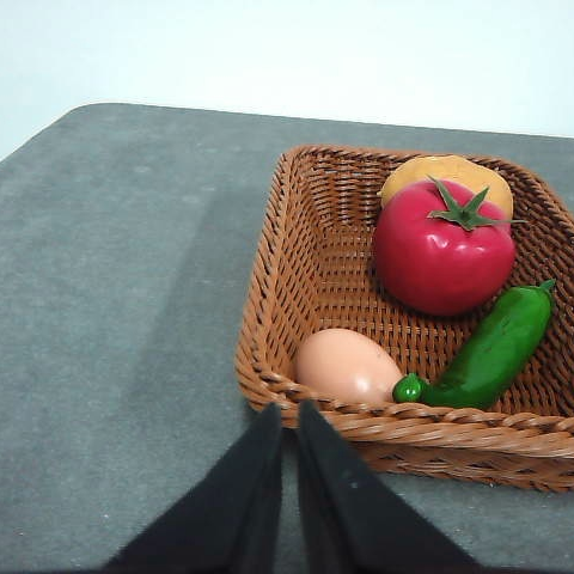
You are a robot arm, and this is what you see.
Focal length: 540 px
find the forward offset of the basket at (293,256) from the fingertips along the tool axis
roughly 20.3 cm
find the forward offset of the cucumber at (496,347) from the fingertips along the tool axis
roughly 14.1 cm
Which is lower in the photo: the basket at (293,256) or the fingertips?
the fingertips
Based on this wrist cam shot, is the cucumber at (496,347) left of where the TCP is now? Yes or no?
no
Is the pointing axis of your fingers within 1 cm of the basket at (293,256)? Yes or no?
no
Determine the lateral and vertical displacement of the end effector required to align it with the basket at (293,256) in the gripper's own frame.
0.1 cm right, 2.4 cm down
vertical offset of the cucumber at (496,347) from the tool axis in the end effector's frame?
5.3 cm down
